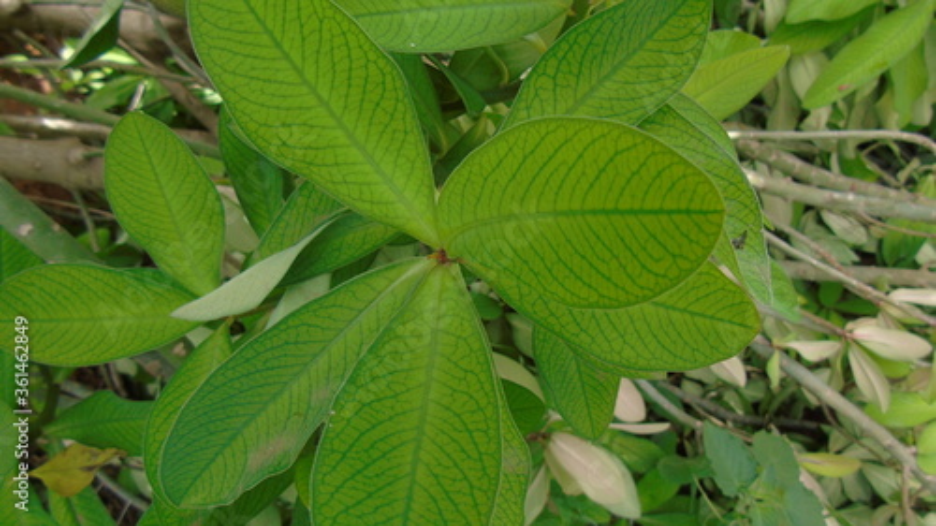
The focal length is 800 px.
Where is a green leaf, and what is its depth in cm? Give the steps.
Location: (579, 216)
Opposite edges: (440, 208), (721, 219)
Span in the image = √((721 - 440)² + (219 - 208)²) = 281 px
Actual span ≈ 8.0 cm
Depth = focal length × actual span / span in the image = 800 × 8.0 / 281 = 22.8 cm
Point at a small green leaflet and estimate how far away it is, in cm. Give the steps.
Location: (165, 201)
Opposite edges: (122, 118), (212, 289)
Span in the image = √((212 - 122)² + (289 - 118)²) = 193 px
Actual span ≈ 8.1 cm
Depth = focal length × actual span / span in the image = 800 × 8.1 / 193 = 33.6 cm
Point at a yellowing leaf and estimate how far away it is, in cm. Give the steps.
Location: (73, 468)
Opposite edges: (43, 482), (118, 450)
Span in the image = √((118 - 43)² + (482 - 450)²) = 82 px
Actual span ≈ 4.4 cm
Depth = focal length × actual span / span in the image = 800 × 4.4 / 82 = 42.9 cm
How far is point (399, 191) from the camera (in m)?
0.27
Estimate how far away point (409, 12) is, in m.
0.29
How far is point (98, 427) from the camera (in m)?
0.43
